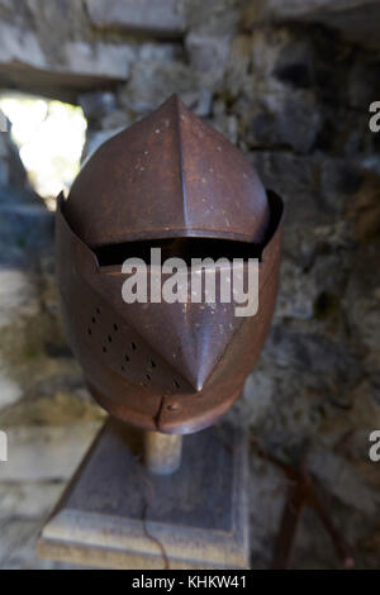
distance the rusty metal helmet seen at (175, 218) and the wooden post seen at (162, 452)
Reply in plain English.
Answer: I get 30.1 centimeters.
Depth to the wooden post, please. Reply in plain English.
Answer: I'd estimate 52.6 centimeters.
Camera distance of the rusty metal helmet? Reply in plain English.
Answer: Maybe 36.2 centimeters.
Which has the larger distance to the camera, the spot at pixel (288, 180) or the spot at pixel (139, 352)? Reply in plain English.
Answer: That's the spot at pixel (288, 180).
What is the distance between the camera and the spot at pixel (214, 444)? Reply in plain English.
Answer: The spot at pixel (214, 444) sits about 59.4 centimeters away.
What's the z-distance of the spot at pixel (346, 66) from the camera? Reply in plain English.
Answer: The camera is 57.7 centimeters from the spot at pixel (346, 66).
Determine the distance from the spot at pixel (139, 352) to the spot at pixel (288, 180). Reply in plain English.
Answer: It comes to 34.1 centimeters.
